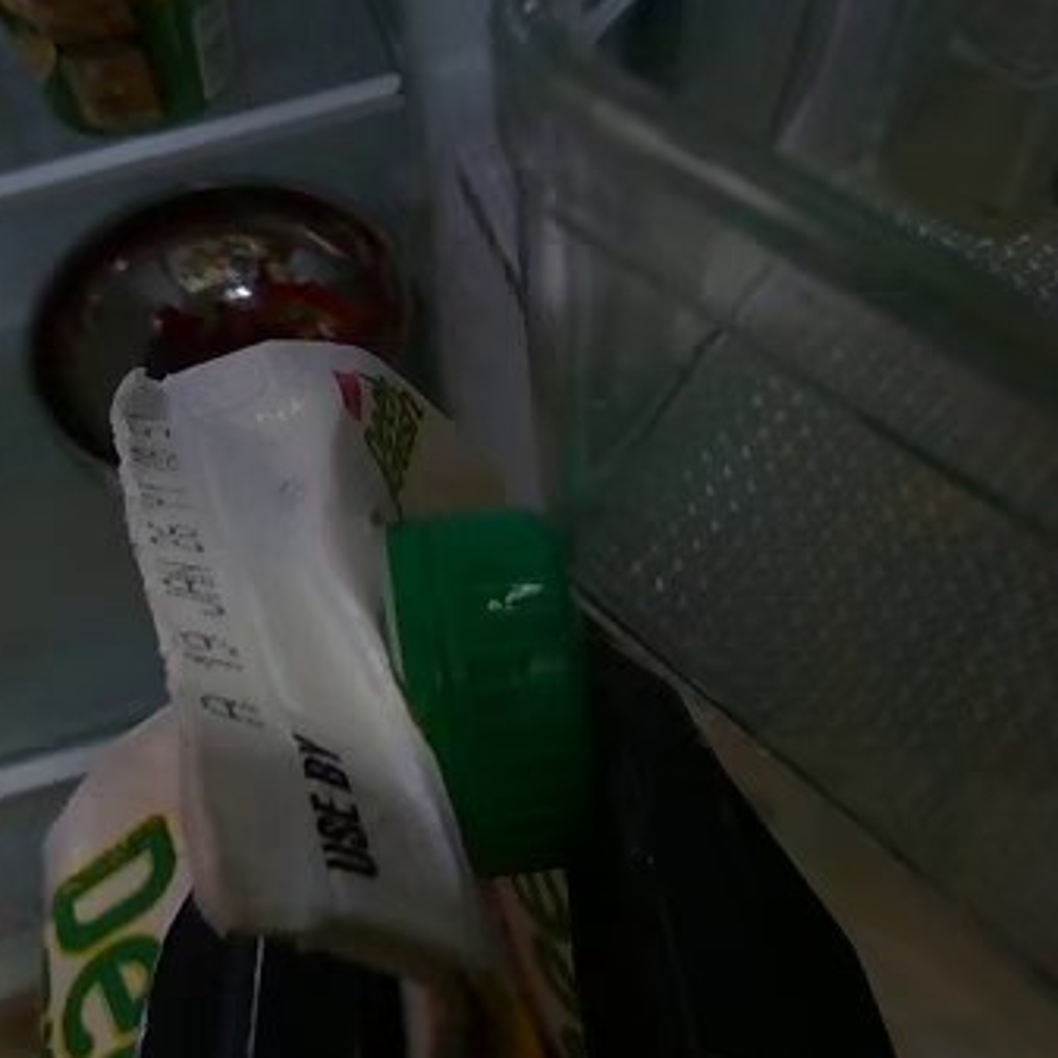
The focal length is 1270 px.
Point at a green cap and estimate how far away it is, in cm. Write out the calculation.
Position in the image: (485, 613)
Edge pixels: (466, 512), (526, 871)
Span in the image = √((526 − 466)² + (871 − 512)²) = 364 px
Actual span ≈ 2.4 cm
Distance from the camera = focal length × actual span / span in the image = 1270 × 2.4 / 364 = 8.4 cm
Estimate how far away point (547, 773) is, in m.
0.080
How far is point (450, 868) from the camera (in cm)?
7.3
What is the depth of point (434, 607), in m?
0.080
